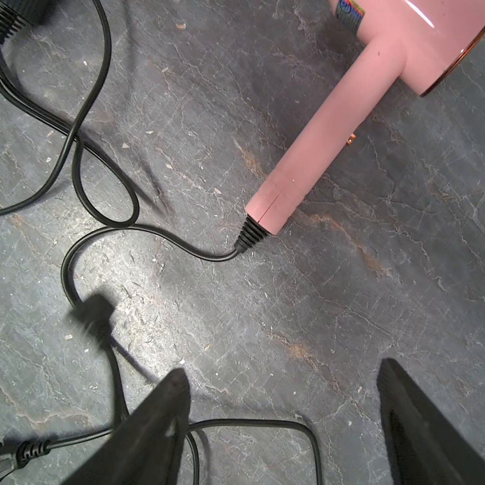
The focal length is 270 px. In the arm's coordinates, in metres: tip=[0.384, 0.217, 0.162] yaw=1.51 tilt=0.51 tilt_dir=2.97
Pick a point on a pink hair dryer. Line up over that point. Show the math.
Pink hair dryer: pixel (417, 36)
Going straight down, the gripper lands at: (269, 302)
Offset right in the picture ~ 0.101 m
Offset up in the picture ~ 0.186 m
Picture right, in the arm's axes = (cos(yaw), sin(yaw)) = (cos(1.51), sin(1.51)) = (0.061, 0.998)
Picture up, in the arm's axes = (-sin(yaw), cos(yaw)) = (-0.998, 0.061)
Move = offset right * picture right + offset up * picture up = 0.101 * (0.061, 0.998) + 0.186 * (-0.998, 0.061) = (-0.179, 0.112) m
New position = tip + move = (0.384, 0.217) + (-0.179, 0.112) = (0.205, 0.329) m
Distance to move = sqrt((-0.179)**2 + 0.112**2) = 0.211 m
Lined up to begin with (within 0.02 m)? 0.211 >= 0.02, so no
